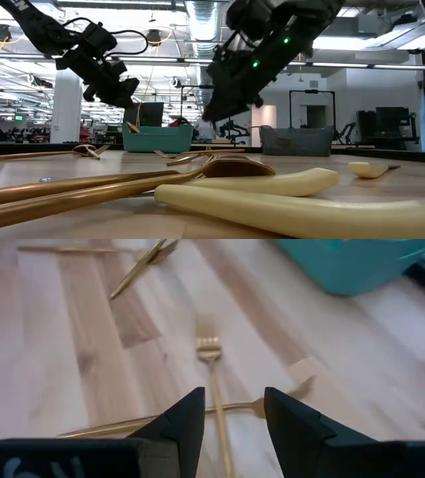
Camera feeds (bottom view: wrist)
[request] For this frame, decide whether the end effector is aligned with the gold fork near column 212, row 368 to within 0.7 inches. Yes or no?
[reply] No
[request] Measured only along the gripper's pointing direction, how far away from the fingertips is the gold fork near column 212, row 368?
[reply] 3.6 inches
